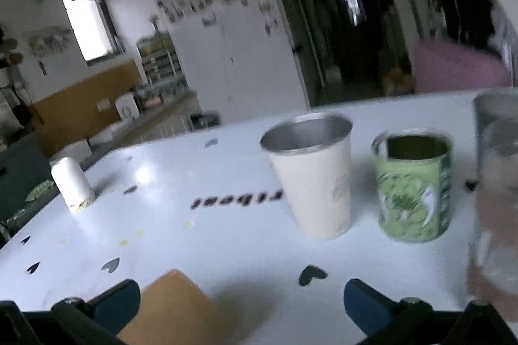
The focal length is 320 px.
If the image is read out row by row starting from the top, is the wooden cup at 174,312 reached before the green mug?
1: yes
2: no
Answer: 2
To nest the green mug onto the wooden cup at 174,312, which horizontal direction must the green mug move as the camera sees it: left or right?
1: left
2: right
Answer: 1
Splitting the photo down the middle, which half would be wrong to throw away if the wooden cup at 174,312 is needed, right or left?
1: left
2: right
Answer: 1
If the green mug were moved to the other side of the white cup at 312,180, which way would it travel in the picture, left or right?
1: left
2: right
Answer: 1
Treating the picture as a map oriented with south at the top, which is further south: the white cup at 312,180 or the wooden cup at 174,312?
1: the white cup
2: the wooden cup
Answer: 1
